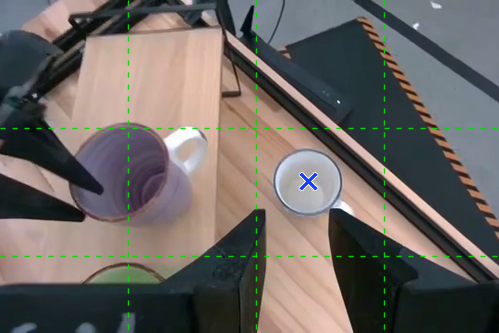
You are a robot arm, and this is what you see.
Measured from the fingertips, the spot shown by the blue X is 28.3 cm away.
